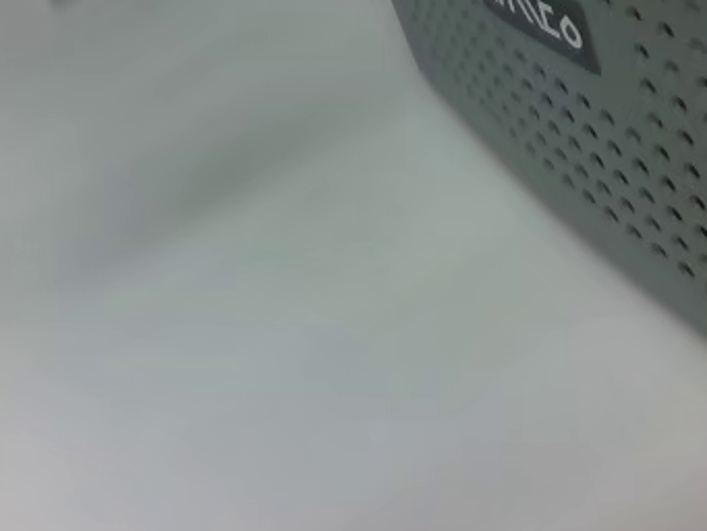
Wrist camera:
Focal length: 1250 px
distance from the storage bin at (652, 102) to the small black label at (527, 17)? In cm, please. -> The distance is about 5 centimetres.
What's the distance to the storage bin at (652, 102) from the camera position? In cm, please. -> The camera is 30 centimetres from the storage bin at (652, 102).
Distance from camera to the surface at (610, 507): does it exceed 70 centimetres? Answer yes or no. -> No
